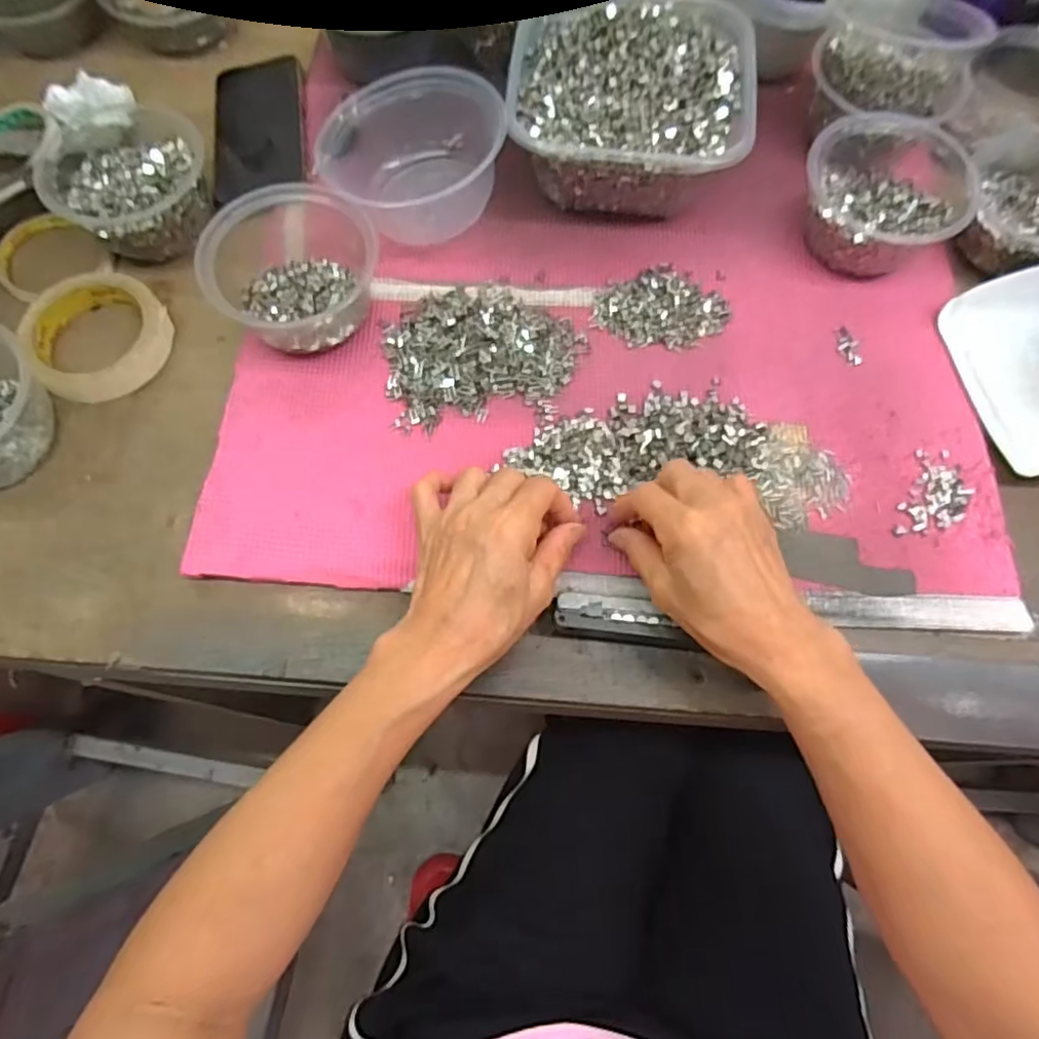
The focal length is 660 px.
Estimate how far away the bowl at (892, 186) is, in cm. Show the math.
Opposite edges: (806, 195), (979, 195)
Physical span ≈ 12.8 cm
Apparent span = 979 - 806 = 173 px
Depth = focal length · physical span / apparent span = 660 · 12.8 / 173 = 48.8 cm
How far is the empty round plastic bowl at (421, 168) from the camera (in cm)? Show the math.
Opposite edges: (313, 146), (502, 146)
Physical span ≈ 14.1 cm
Apparent span = 502 - 313 = 189 px
Depth = focal length · physical span / apparent span = 660 · 14.1 / 189 = 49.2 cm
